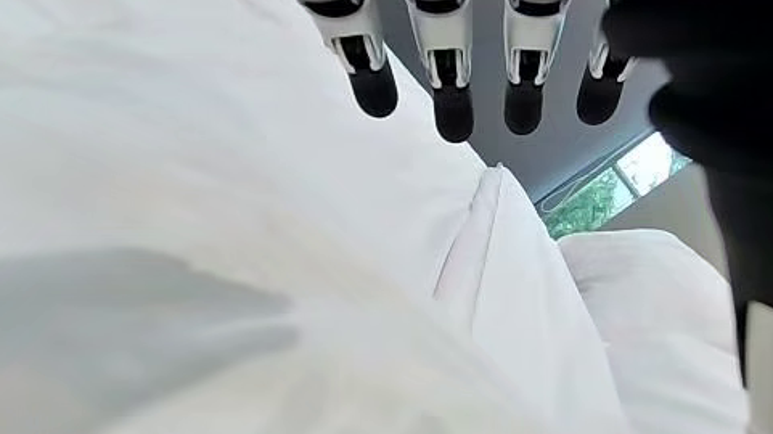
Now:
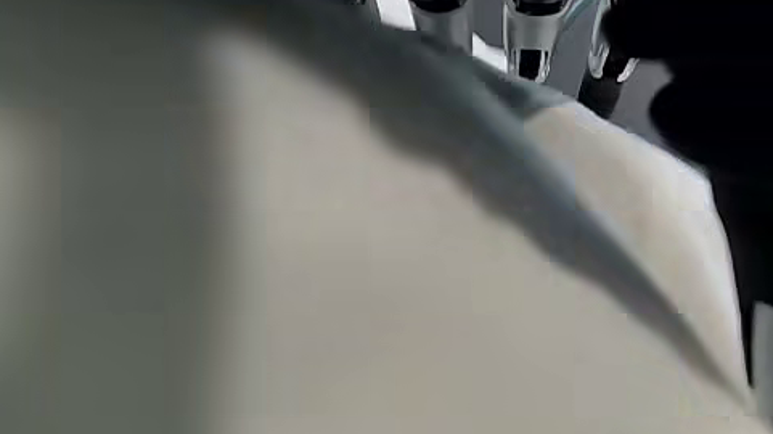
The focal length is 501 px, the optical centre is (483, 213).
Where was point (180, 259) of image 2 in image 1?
out of view
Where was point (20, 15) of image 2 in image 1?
out of view
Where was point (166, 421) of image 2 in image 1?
out of view
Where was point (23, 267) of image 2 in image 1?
out of view
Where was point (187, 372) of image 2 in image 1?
out of view
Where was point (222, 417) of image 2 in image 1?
out of view
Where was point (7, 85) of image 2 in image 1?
out of view
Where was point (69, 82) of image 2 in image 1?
out of view
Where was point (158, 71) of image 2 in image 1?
out of view
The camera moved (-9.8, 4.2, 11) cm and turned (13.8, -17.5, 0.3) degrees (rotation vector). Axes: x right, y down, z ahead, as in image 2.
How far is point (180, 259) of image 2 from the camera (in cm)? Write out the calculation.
In image 1: out of view, so can't triangulate
Estimated depth ≈ 7.9 cm
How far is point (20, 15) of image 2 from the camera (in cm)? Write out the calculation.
In image 1: out of view, so can't triangulate
Estimated depth ≈ 8.3 cm
